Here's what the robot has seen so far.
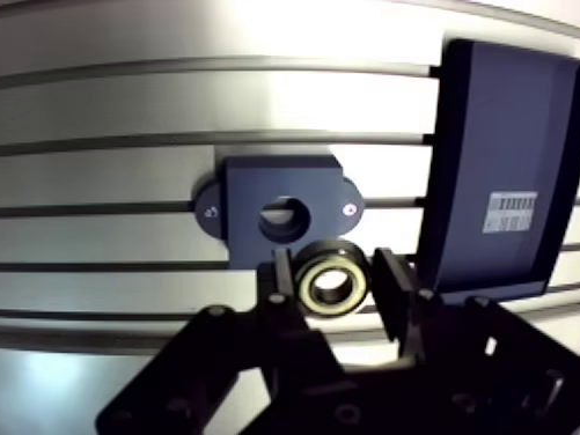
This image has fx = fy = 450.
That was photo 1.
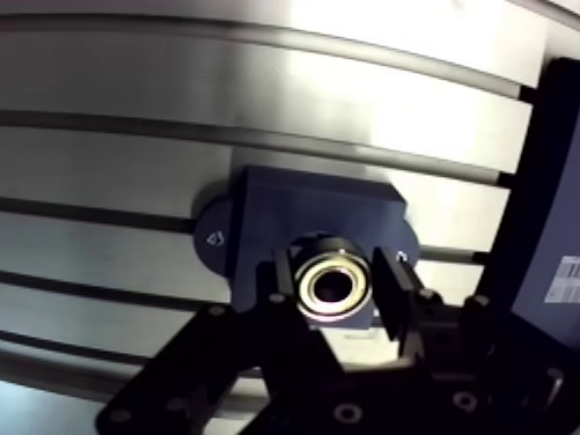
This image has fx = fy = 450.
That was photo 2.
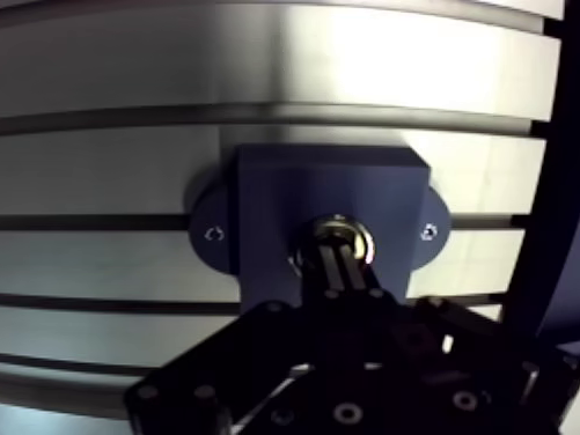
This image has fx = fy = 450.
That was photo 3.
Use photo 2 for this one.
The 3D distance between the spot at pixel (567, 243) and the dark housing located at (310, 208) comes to 17.7 cm.
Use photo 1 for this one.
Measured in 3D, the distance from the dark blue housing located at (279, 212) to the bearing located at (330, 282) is 13.3 cm.
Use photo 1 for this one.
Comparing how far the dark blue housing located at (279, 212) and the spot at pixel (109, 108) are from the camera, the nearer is the spot at pixel (109, 108).
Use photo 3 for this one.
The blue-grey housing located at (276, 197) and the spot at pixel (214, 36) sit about 6.7 cm from each other.
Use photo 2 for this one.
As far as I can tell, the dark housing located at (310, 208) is 19.9 cm from the camera.
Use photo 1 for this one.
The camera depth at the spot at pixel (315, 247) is 18.1 cm.
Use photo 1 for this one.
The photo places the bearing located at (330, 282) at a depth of 18.7 cm.
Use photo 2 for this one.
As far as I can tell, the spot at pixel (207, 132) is 21.2 cm from the camera.
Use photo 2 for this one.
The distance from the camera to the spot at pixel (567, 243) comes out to 24.5 cm.
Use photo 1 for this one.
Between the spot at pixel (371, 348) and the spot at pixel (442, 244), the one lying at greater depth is the spot at pixel (371, 348).
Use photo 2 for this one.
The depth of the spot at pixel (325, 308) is 18.2 cm.
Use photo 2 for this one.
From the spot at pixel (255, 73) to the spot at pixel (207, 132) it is 3.8 cm.
